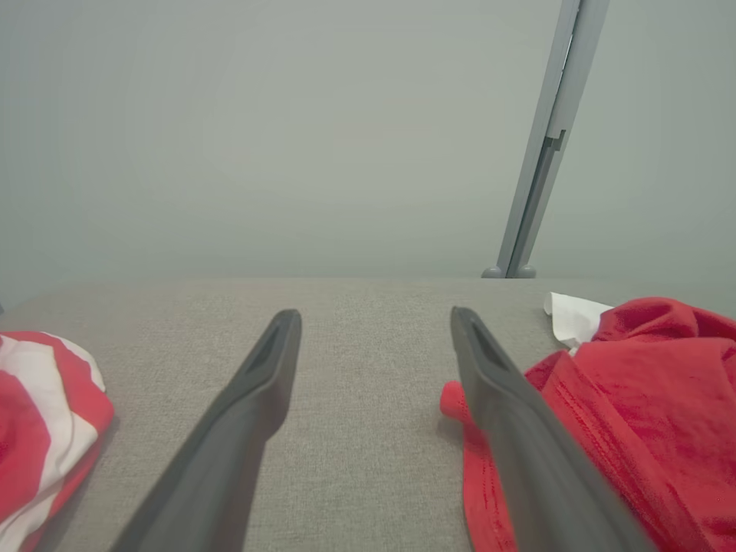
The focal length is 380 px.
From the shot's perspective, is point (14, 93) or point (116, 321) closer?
point (116, 321)

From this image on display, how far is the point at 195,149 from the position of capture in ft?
1.96

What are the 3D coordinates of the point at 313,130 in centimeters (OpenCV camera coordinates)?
(-8.5, -22.6, 60.0)

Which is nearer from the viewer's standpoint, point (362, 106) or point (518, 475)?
point (518, 475)

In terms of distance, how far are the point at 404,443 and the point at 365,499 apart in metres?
0.04

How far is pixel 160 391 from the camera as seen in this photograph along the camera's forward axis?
0.26 meters

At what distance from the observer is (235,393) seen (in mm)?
75

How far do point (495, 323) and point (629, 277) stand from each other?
620 mm

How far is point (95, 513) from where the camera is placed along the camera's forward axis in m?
0.19

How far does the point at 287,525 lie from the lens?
18.5cm

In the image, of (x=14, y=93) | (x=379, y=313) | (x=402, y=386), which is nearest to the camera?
(x=402, y=386)

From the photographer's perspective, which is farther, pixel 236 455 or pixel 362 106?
pixel 362 106

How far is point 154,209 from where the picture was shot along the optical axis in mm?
633

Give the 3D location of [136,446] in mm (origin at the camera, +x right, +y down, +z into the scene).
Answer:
(-139, 103, 223)

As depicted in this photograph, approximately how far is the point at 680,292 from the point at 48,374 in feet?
2.04

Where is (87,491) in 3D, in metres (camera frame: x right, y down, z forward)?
(-0.152, 0.117, 0.197)

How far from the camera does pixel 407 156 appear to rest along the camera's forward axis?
63.2cm

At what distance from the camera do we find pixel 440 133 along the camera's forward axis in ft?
2.03

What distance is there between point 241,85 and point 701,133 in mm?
789

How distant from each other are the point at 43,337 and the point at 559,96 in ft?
2.42

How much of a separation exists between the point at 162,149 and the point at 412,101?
15.41 inches

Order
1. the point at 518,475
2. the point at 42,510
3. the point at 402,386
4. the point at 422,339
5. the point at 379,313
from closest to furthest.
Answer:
1. the point at 518,475
2. the point at 42,510
3. the point at 402,386
4. the point at 422,339
5. the point at 379,313

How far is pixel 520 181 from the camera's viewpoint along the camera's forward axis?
672 millimetres
